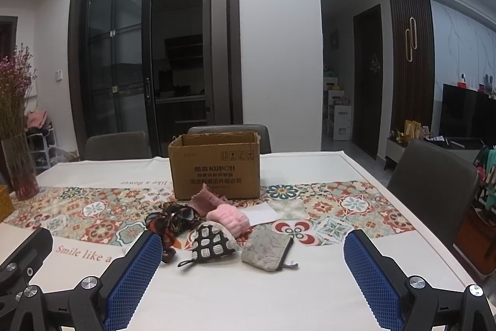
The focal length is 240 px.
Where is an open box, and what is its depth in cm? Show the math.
Position in the image: (215, 167)
Opposite edges: (170, 166), (259, 164)
Apparent span = sqrt((259 - 170)^2 + (166 - 164)^2) = 89 px
Actual span: about 22.7 cm
Distance = focal length * actual span / apparent span = 240 * 22.7 / 89 = 61.2 cm
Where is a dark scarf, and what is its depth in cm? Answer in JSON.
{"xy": [171, 221], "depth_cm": 47.6}
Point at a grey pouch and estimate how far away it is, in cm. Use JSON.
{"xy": [267, 248], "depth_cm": 42.0}
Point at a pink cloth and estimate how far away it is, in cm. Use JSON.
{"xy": [230, 219], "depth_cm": 46.3}
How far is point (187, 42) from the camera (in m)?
3.374
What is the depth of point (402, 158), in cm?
74.1
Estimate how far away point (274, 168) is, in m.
0.825
